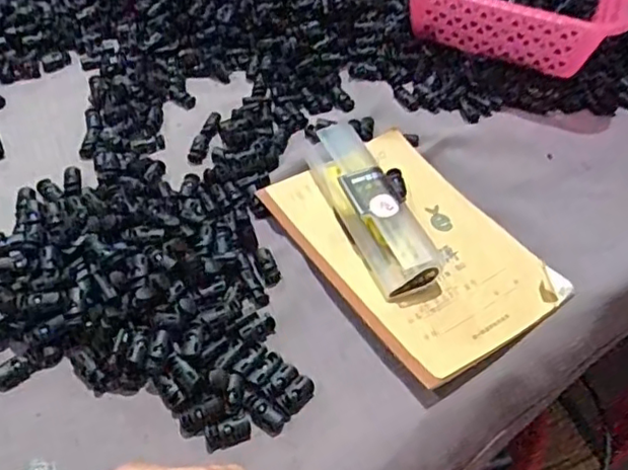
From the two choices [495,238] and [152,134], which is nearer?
[495,238]

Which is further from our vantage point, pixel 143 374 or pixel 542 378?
pixel 542 378

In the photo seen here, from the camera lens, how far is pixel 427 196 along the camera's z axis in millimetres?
512

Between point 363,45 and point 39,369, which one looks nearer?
point 39,369

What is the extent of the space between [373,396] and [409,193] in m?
0.179

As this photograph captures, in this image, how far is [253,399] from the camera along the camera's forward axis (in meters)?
0.392

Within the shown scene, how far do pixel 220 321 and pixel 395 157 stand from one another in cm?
21.7

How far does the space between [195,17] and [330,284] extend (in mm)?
337

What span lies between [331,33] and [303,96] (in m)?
0.074

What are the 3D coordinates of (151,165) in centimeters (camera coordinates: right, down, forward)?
(-13.5, -5.8, 51.9)

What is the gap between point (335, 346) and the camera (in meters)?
0.431

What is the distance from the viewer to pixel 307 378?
1.324 ft

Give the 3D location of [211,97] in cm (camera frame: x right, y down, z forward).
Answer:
(-9.7, -13.0, 59.2)

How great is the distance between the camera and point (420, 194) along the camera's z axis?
20.18 inches

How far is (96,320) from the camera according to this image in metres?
0.397

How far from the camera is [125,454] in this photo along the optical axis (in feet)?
1.224

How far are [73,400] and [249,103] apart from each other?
1.022 feet

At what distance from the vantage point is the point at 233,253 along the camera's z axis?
455 mm

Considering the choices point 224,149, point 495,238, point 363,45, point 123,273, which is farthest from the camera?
point 363,45

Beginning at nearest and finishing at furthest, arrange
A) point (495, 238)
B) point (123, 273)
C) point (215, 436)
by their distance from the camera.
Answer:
point (215, 436)
point (123, 273)
point (495, 238)

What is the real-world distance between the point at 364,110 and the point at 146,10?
9.73 inches

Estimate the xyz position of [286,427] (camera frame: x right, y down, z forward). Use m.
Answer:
(-0.017, 0.121, 0.390)

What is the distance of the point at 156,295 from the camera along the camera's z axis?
0.413 metres
